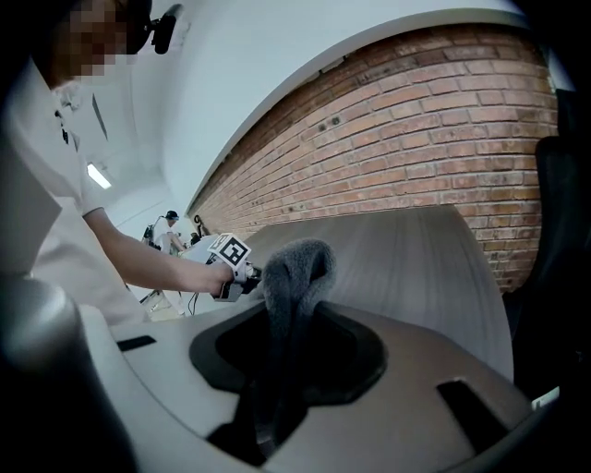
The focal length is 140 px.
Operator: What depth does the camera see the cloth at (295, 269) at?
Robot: Its depth is about 87 mm.
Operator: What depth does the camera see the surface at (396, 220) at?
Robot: Its depth is about 474 mm.
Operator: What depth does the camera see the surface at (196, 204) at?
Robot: Its depth is about 2364 mm.
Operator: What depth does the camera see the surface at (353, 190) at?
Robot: Its depth is about 636 mm.
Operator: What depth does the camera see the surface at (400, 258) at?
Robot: Its depth is about 318 mm.
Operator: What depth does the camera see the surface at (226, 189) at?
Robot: Its depth is about 1363 mm.
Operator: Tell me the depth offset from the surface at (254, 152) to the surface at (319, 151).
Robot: Looks like -253 mm.
